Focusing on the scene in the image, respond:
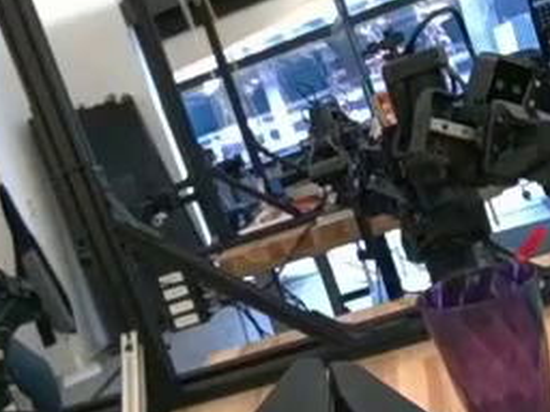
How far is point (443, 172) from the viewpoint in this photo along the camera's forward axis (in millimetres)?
584

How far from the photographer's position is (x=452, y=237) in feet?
2.369

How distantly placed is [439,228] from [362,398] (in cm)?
64.5

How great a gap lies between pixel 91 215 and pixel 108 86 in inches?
149.33

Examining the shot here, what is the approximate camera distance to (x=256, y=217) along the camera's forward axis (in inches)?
86.81

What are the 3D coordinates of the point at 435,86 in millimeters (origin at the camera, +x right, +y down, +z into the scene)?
(146, -107, 651)

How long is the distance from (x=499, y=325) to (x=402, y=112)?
0.797ft

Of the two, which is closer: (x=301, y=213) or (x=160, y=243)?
(x=160, y=243)

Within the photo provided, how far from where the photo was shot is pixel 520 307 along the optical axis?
47.9cm

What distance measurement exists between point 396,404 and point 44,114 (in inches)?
29.66

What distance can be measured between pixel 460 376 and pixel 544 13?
4093mm

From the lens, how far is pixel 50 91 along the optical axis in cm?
77.8

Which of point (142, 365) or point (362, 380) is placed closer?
point (362, 380)

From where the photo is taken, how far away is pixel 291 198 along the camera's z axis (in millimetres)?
2201

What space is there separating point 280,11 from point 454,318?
13.612 feet

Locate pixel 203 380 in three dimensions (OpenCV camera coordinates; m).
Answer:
(-0.088, 0.215, 0.842)

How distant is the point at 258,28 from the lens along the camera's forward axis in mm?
4460

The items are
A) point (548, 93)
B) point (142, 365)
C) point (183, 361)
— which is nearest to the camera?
point (548, 93)

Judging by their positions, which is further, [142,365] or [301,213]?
[301,213]

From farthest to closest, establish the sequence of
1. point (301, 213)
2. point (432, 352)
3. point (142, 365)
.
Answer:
point (301, 213)
point (142, 365)
point (432, 352)

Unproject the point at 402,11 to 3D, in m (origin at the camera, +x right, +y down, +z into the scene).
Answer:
(0.775, -1.169, 4.376)

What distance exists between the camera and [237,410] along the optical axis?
75.2 cm

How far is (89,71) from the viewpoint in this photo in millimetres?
4413
